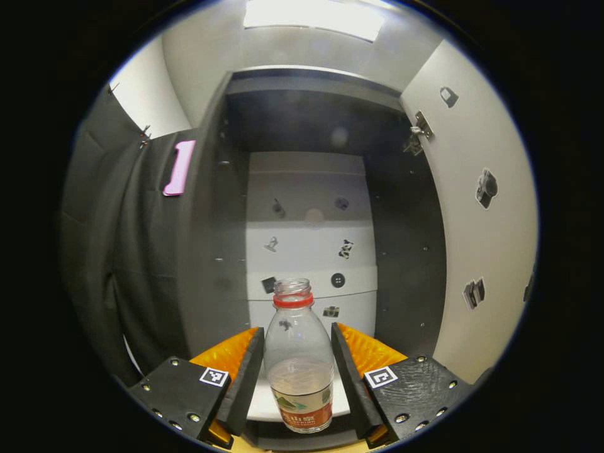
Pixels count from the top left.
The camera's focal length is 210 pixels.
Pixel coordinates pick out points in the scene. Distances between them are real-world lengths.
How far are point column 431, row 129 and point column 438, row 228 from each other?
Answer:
0.196 m
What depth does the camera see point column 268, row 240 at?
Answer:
0.495 m
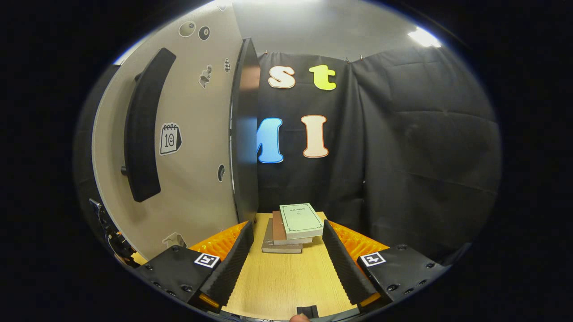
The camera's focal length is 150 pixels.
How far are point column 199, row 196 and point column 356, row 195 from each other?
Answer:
0.836 m
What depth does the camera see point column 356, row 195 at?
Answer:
0.792 m
